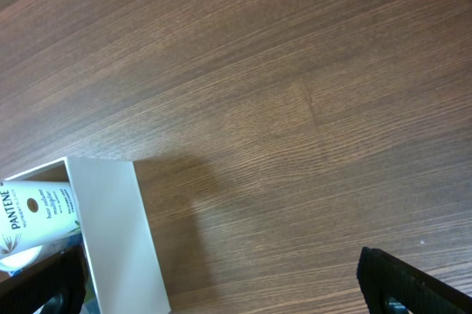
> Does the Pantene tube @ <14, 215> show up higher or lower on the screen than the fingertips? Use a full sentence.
The Pantene tube @ <14, 215> is higher in the photo.
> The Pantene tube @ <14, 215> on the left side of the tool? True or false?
True
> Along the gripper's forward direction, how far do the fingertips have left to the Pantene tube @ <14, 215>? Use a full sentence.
The along-axis distance from the fingertips to the Pantene tube @ <14, 215> works out to 9.5cm.
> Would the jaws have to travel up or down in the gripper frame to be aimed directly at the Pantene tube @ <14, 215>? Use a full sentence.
In the tool frame, the vertical direction toward the Pantene tube @ <14, 215> is down.
